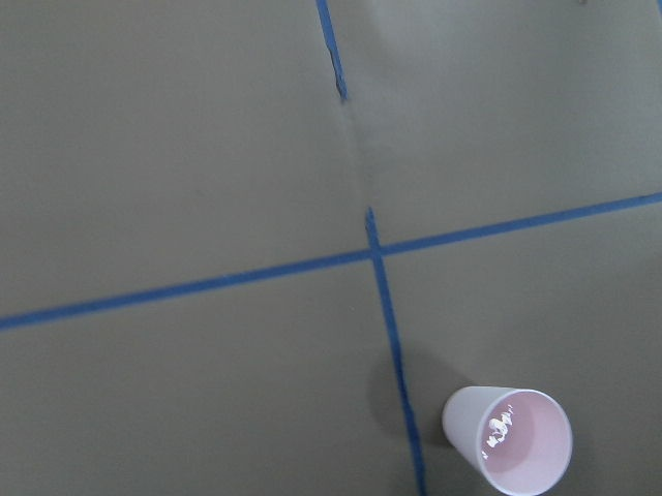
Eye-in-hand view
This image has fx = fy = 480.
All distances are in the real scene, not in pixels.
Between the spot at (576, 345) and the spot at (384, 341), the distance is 7.6 inches.
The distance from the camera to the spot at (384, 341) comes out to 17.0 inches.
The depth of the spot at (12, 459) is 14.5 inches.
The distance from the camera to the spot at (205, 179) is 16.8 inches.
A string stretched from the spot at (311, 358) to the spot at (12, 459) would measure 9.6 inches.
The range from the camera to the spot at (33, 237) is 15.6 inches.
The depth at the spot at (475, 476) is 16.9 inches.
